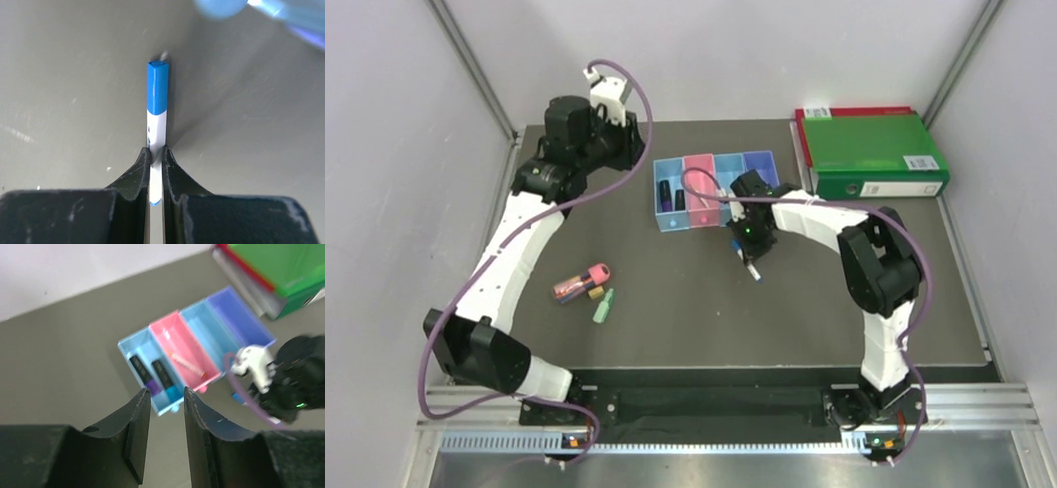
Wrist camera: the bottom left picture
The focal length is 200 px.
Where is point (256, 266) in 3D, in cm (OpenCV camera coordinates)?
(23.5, -25.6, 50.3)

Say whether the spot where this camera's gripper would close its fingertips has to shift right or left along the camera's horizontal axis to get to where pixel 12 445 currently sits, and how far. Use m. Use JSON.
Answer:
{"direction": "left", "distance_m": 0.027}

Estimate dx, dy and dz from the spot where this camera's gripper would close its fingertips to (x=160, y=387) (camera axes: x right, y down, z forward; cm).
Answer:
(-1.2, 2.8, 29.4)

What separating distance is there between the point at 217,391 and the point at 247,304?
0.266 m

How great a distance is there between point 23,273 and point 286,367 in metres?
0.513

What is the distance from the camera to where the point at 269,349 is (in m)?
0.509

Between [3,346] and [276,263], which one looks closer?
[3,346]

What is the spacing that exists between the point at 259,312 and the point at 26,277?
56.7 cm

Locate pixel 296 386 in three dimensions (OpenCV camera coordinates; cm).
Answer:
(20.6, 3.2, 30.9)

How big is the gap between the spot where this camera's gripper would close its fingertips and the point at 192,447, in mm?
68

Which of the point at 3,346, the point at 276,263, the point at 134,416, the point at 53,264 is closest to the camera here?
the point at 134,416

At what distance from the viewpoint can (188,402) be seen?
4.48 inches

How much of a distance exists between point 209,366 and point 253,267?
296 mm

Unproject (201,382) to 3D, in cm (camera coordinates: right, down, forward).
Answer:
(8.5, 3.7, 46.5)

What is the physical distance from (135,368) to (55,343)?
0.667 feet

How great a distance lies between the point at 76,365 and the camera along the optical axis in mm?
458

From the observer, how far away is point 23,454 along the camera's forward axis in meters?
0.032

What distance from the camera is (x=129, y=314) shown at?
50.8 centimetres

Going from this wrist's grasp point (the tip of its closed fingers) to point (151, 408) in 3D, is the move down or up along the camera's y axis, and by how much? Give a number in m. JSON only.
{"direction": "down", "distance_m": 0.074}

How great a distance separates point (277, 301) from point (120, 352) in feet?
1.338

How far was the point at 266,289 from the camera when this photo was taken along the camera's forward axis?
48.8 cm

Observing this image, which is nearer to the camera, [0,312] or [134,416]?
[134,416]

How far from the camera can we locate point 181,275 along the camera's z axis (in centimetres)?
55.6

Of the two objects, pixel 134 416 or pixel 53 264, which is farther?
pixel 53 264

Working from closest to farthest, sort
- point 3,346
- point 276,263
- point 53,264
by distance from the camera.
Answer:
point 53,264 → point 3,346 → point 276,263

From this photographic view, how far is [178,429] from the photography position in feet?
1.425

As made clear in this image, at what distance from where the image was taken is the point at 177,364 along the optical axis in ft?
1.553
